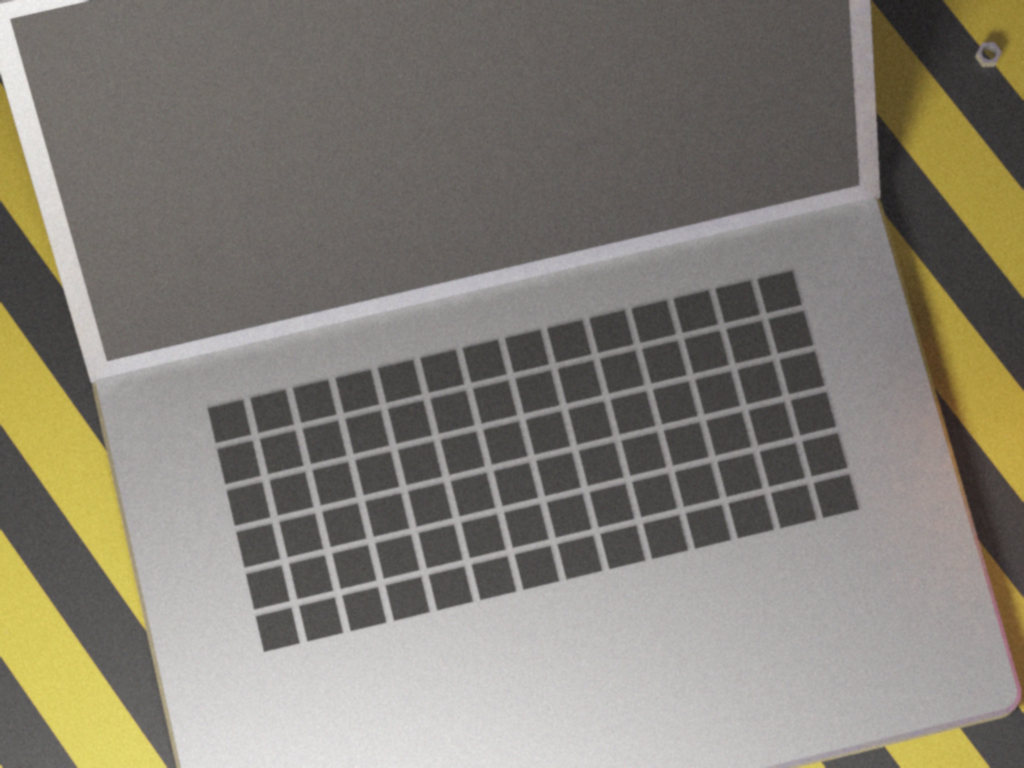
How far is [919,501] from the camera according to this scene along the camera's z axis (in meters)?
1.58

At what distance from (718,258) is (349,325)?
16.5cm

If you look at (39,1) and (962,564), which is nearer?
(39,1)

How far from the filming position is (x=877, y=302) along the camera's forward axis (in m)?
1.60

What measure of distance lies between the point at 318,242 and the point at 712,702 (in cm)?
25.8

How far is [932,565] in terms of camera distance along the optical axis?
5.147 feet

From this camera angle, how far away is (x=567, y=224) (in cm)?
158.5

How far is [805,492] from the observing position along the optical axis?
5.173ft

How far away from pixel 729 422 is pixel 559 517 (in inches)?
3.35

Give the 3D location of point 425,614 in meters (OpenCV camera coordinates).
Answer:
(-0.037, 0.099, 1.563)

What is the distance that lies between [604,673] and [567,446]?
0.10 metres

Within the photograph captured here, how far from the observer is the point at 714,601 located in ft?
5.13

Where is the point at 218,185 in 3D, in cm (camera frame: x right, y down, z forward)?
(-12.2, -8.3, 152.5)

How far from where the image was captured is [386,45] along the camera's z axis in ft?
4.89

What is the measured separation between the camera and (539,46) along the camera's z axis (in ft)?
4.95

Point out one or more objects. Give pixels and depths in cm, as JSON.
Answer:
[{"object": "nut", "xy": [988, 47], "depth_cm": 164.3}]

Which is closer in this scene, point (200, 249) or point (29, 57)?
point (29, 57)
